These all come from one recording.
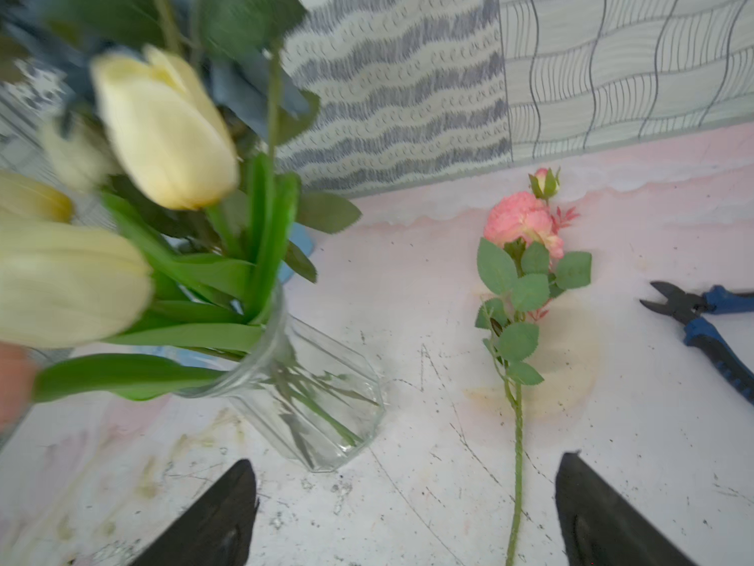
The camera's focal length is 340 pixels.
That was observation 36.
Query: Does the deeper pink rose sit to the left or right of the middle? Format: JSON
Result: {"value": "right"}
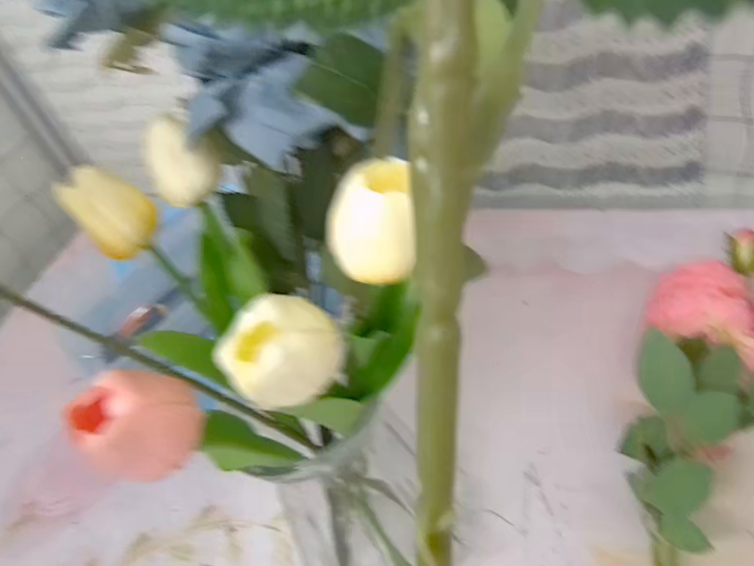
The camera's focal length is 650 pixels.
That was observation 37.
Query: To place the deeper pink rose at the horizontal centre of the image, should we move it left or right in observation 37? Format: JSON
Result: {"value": "left"}
